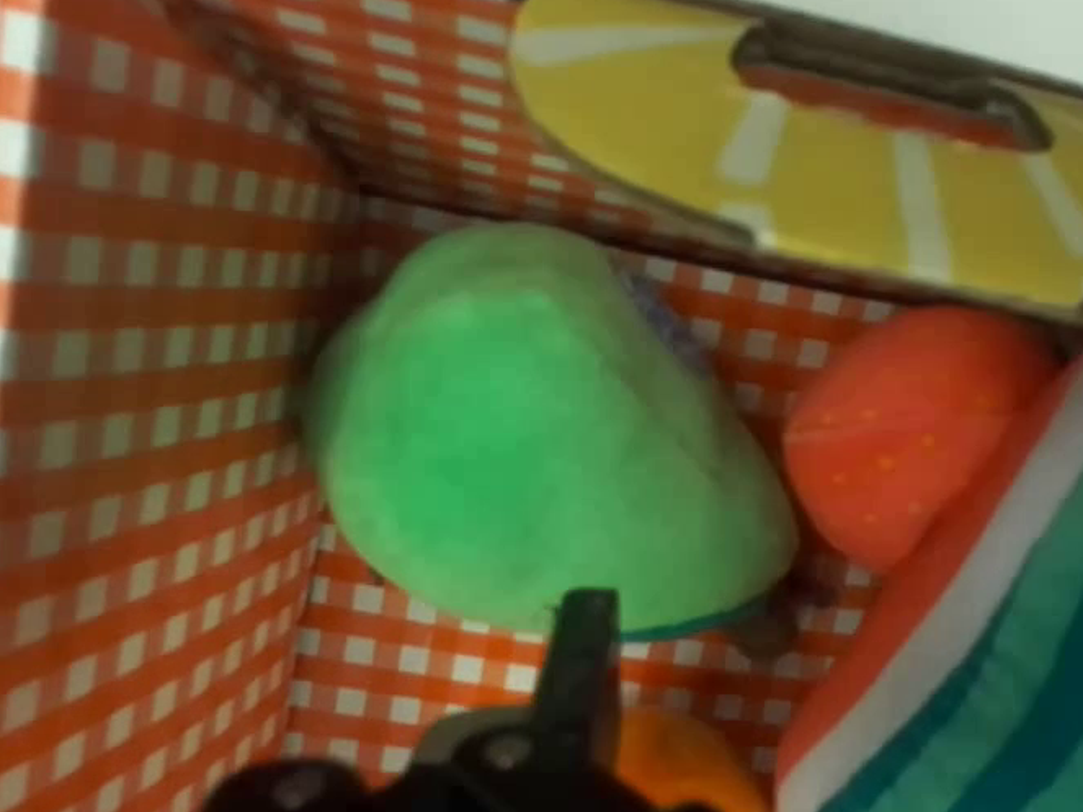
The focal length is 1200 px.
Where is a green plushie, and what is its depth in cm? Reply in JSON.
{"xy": [536, 453], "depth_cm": 17.0}
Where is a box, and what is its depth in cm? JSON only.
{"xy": [252, 115], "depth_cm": 16.4}
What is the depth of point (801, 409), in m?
0.208
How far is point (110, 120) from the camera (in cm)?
13.5
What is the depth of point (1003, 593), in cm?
15.9
